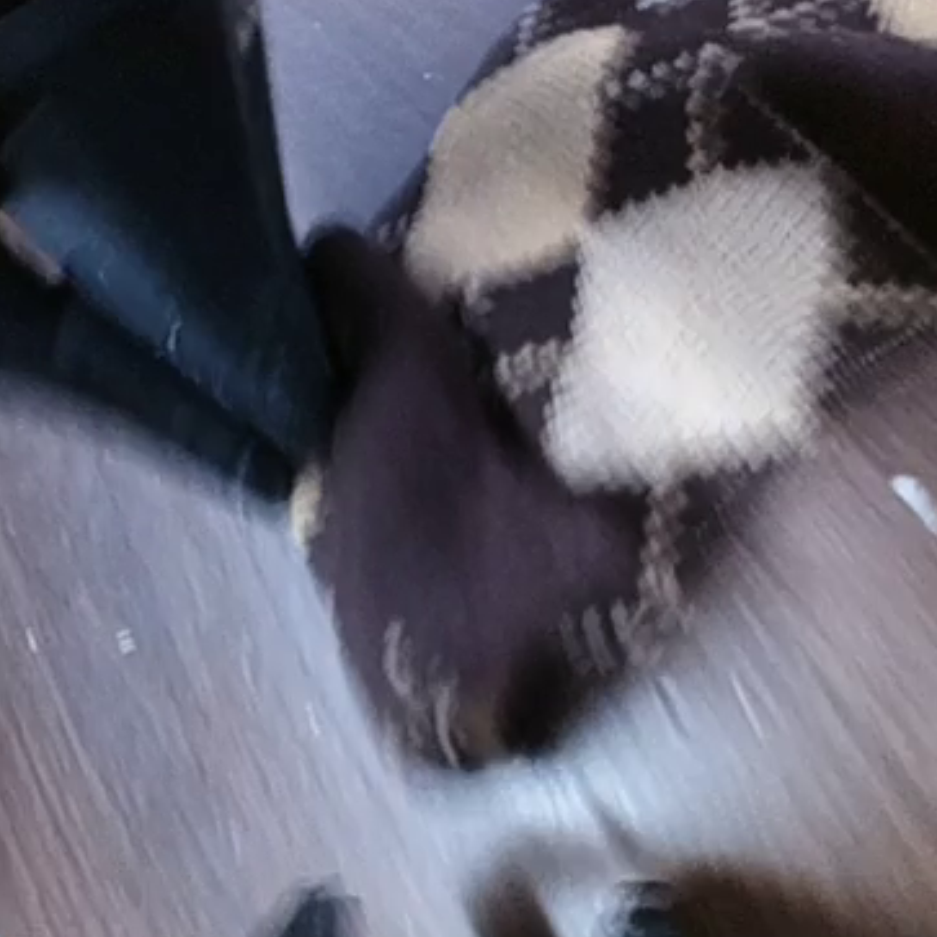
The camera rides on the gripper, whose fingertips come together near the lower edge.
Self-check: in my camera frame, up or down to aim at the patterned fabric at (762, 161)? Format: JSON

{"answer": "up"}

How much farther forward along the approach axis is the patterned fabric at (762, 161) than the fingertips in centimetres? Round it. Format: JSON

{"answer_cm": 5}

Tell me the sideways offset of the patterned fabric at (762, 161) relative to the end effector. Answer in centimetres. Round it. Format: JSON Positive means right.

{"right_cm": 4}

